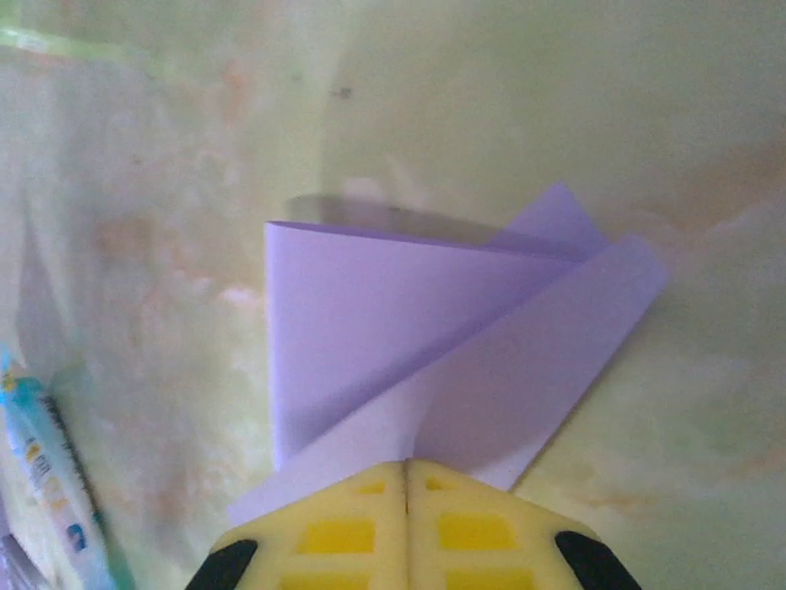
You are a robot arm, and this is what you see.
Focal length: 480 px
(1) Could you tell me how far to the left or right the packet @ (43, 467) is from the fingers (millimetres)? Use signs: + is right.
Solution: -209
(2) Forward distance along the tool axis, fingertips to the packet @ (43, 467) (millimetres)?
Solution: 141
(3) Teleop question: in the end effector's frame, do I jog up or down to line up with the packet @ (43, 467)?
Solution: down
